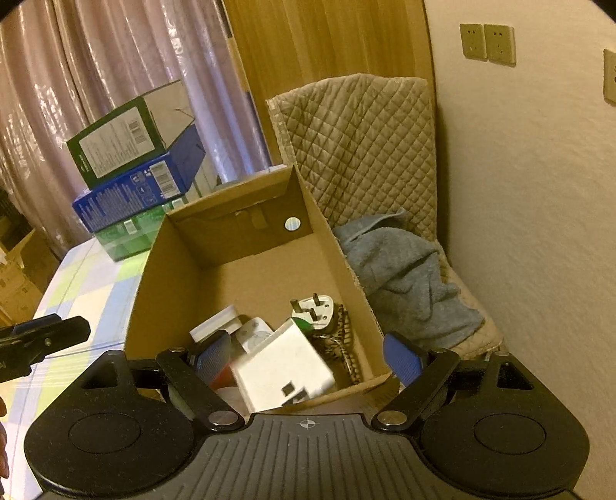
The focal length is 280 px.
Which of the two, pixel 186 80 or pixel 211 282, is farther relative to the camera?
pixel 186 80

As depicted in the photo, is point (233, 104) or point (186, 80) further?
point (233, 104)

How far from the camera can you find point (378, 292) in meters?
0.690

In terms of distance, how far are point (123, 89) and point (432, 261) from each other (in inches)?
63.73

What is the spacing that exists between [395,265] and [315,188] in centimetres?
27.4

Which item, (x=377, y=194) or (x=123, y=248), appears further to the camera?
(x=377, y=194)

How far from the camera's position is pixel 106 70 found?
37.40 inches

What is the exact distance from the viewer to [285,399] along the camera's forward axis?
245mm

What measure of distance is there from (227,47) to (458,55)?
3.595ft

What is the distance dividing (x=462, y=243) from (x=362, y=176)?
1.370 feet

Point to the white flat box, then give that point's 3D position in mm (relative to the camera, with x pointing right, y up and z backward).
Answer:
(283, 371), at (-23, -103, -268)

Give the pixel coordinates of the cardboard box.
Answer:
[335, 246]

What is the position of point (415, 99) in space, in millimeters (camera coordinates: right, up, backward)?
(274, 420, -602)

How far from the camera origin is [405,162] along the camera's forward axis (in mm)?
704

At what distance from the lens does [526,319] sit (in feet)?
1.943

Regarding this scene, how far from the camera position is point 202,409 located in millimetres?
60

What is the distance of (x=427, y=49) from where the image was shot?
566 mm

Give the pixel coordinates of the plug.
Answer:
(314, 308)

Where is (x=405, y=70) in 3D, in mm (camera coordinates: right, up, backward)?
(262, 523, -606)

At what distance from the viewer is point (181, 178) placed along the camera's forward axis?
1.623ft
